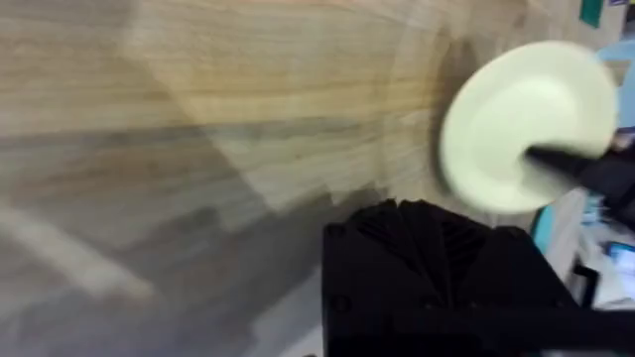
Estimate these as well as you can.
- estimated depth of the spot at pixel column 210, row 86: 11.6 cm
- estimated depth of the spot at pixel column 233, row 131: 12.7 cm
- estimated depth of the spot at pixel column 48, row 147: 8.8 cm
